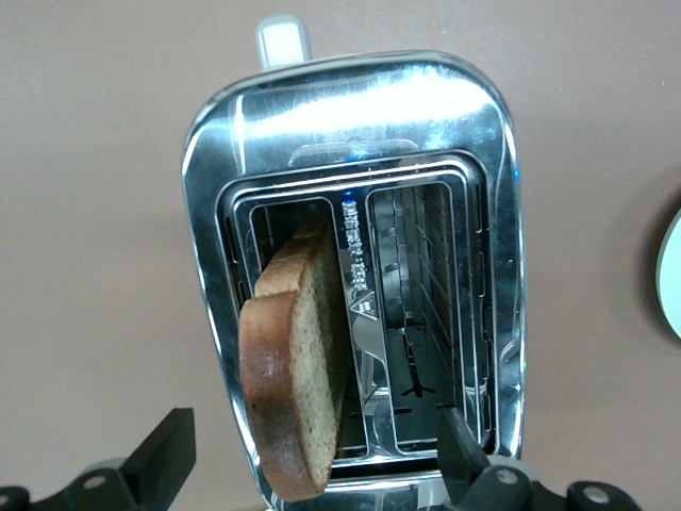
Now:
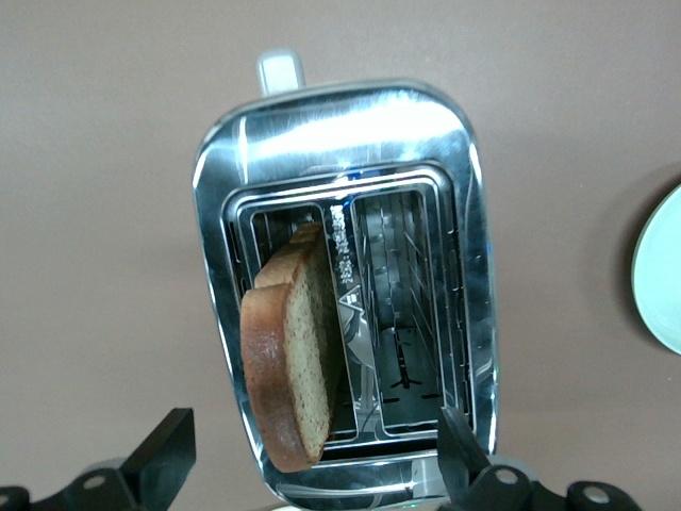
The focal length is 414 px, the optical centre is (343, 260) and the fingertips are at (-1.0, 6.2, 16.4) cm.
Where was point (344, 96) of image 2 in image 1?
[360, 71]
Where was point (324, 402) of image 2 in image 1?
[330, 417]
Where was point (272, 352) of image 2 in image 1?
[277, 375]
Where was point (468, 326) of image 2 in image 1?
[495, 337]
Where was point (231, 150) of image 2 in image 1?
[226, 134]
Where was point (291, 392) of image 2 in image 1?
[297, 419]
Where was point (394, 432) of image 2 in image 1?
[408, 450]
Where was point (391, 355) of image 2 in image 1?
[400, 357]
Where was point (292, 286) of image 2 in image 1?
[298, 295]
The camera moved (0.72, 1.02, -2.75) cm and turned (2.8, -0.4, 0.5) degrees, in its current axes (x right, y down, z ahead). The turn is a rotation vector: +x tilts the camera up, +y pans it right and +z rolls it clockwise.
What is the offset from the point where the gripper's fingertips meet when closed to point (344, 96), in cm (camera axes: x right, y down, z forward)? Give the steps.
In image 1: (360, 71)
Lens distortion: small
With the camera's turn undone = (360, 71) rotated by (-2.8, 0.4, -0.5) degrees = (361, 95)
Parallax in x = 361 - 344 = 17 px
Pixels from centre = 361 - 343 = 18 px
Depth = (focal length * move right - pixels from centre * move ahead) / parallax = (414 * 0.72 - 18 * (-2.75)) / 17 = (298.08 - (-49.5)) / 17 = 347.58 / 17 = 20.4 cm
Right of the camera = (x - centre x) * depth / focal length = (344 - 343) * 20.4 / 414 = 0.0 cm
Down from the camera = (y - centre y) * depth / focal length = (96 - 260) * 20.4 / 414 = -8.1 cm
From the fingertips = (right, down, depth) - fingertips = (0.0, -8.1, 20.4) - (-1.0, 6.2, 16.4) = (1.0, -14.3, 4.0) cm
Between the fingers? no
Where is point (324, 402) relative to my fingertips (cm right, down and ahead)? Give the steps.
In image 1: (330, 417)
Lens distortion: small
With the camera's turn undone = (330, 417) rotated by (-2.8, 0.4, -0.5) degrees = (334, 441)
Parallax in y = 441 - 402 = 39 px
Pixels from centre = 441 - 260 = 181 px
Depth = (focal length * move down - pixels from centre * move ahead) / parallax = (414 * 1.02 - 181 * (-2.75)) / 39 = (422.28 - (-497.75)) / 39 = 920.03 / 39 = 23.6 cm
Right of the camera = (x - centre x) * depth / focal length = (324 - 343) * 23.6 / 414 = -1.1 cm
Down from the camera = (y - centre y) * depth / focal length = (402 - 260) * 23.6 / 414 = 8.1 cm
From the fingertips = (right, down, depth) - fingertips = (-1.1, 8.1, 23.6) - (-1.0, 6.2, 16.4) = (-0.1, 1.9, 7.2) cm
Between the fingers? no
